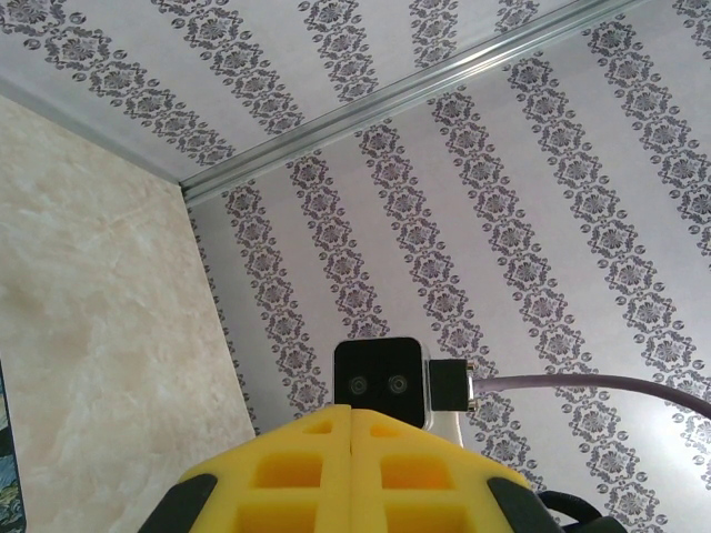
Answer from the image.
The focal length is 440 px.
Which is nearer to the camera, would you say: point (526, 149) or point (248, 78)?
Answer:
Point (248, 78)
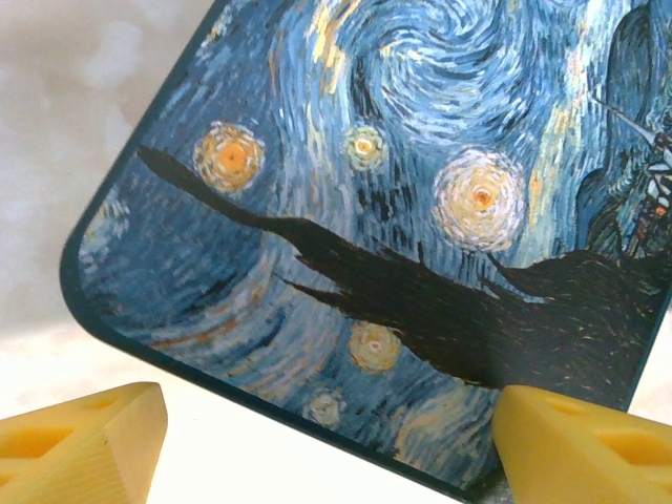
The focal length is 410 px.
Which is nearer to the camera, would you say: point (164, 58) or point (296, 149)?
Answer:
Point (296, 149)
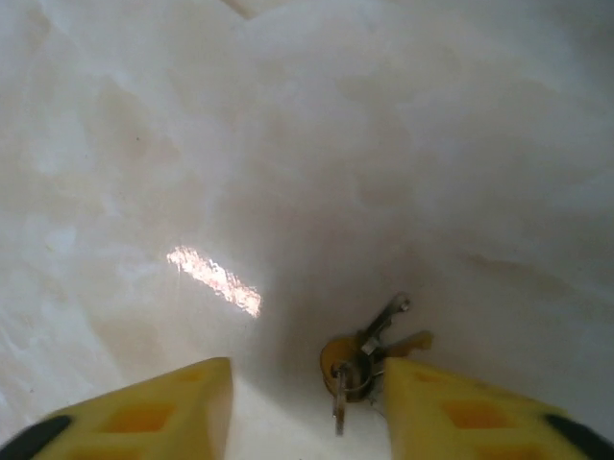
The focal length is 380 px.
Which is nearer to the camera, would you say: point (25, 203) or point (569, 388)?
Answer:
Point (569, 388)
